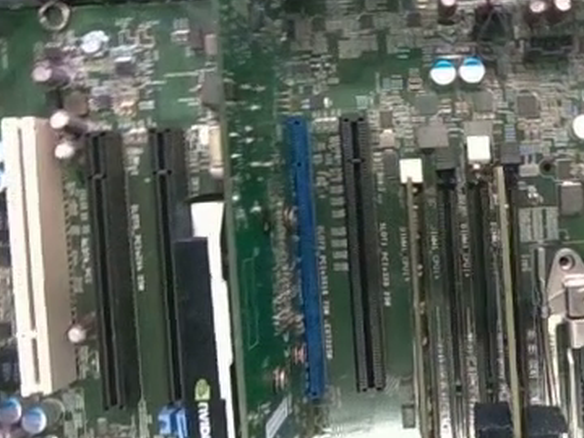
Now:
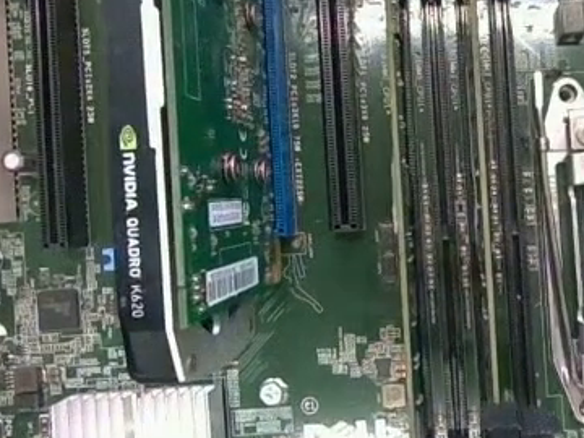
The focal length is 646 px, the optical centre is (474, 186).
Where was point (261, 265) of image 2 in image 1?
[301, 435]
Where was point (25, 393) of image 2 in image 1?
out of view
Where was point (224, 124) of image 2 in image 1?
[274, 342]
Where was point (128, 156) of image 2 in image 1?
[203, 405]
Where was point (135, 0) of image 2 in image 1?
[206, 276]
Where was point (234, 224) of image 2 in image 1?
[282, 423]
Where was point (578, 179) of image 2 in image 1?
[575, 343]
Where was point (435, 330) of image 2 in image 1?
out of view
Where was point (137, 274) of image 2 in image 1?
out of view
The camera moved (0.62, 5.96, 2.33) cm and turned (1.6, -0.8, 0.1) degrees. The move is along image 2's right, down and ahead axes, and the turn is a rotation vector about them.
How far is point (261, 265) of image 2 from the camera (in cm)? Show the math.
Same point in image 1: (301, 435)
Lens distortion: small
Without the rotation = (301, 435) rotated by (-1.6, 0.8, -0.1) degrees = (309, 455)
Disparity in y = 455 - 265 = 190 px
Pixels from centre = 455 - 186 = 269 px
Depth = (focal length × move down - pixels from centre × move ahead) / disparity = (646 × 5.96 - 269 × 2.33) / 190 = (3850.16 - 626.77) / 190 = 3223.39 / 190 = 17.0 cm
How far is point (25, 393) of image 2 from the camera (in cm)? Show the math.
Same point in image 1: out of view, so can't triangulate
Depth by eye ≈ 18.4 cm
